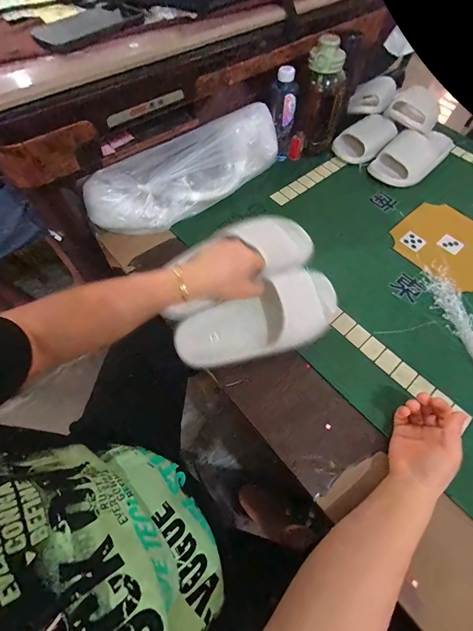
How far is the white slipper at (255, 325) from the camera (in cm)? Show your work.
Opposite edges: (176, 352), (335, 292)
Actual span across the view: about 26.1 cm
Apparent span = sqrt((335 - 176)^2 + (352 - 292)^2) = 170 px
Focal length: about 300 px
Depth = focal length * actual span / apparent span = 300 * 26.1 / 170 = 46.1 cm
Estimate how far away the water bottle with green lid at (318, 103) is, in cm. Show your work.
Opposite edges: (335, 34), (310, 156)
Actual span across the view: about 28.3 cm
Apparent span = sqrt((335 - 310)^2 + (156 - 34)^2) = 125 px
Depth = focal length * actual span / apparent span = 300 * 28.3 / 125 = 67.9 cm
